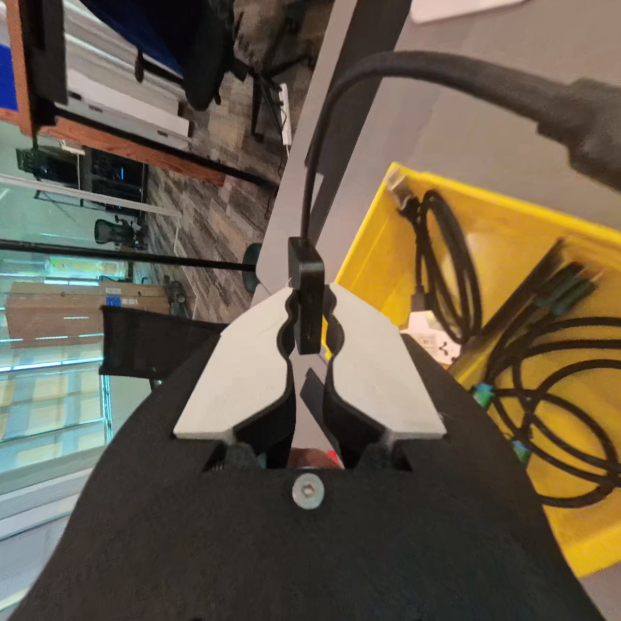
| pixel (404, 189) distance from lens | 24.8 cm |
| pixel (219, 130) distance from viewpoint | 259.3 cm |
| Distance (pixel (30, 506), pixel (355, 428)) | 541.3 cm |
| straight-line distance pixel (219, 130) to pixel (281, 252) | 275.1 cm |
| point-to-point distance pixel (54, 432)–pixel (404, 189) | 579.1 cm |
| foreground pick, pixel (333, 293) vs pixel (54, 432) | pixel (333, 293) |
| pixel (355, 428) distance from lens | 6.7 cm |
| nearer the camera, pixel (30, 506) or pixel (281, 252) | pixel (281, 252) |
